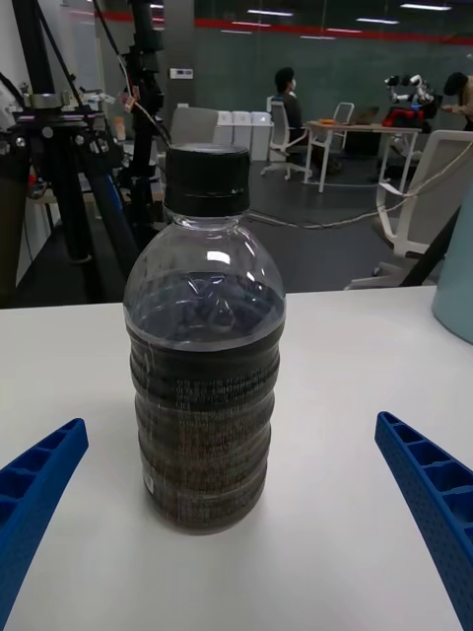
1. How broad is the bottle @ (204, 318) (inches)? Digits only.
2.3
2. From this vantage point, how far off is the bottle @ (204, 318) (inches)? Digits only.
5.4
